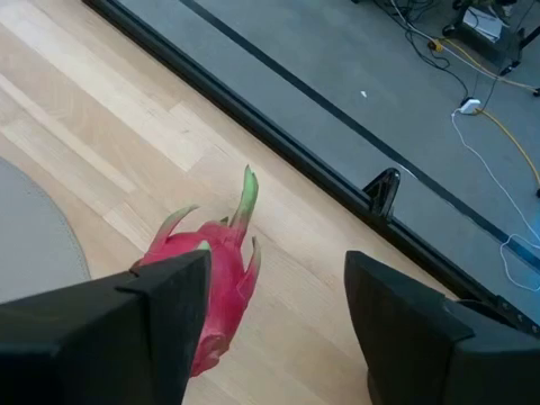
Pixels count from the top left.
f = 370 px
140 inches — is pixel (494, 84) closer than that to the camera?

Yes.

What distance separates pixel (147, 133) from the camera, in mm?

Around 375 millimeters.

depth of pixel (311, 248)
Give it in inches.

Roughly 14.6 inches from the viewpoint.

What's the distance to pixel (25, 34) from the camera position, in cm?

I'd say 38.3 centimeters.

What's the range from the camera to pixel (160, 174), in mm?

The depth is 354 millimeters.

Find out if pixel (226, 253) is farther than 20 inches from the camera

No.

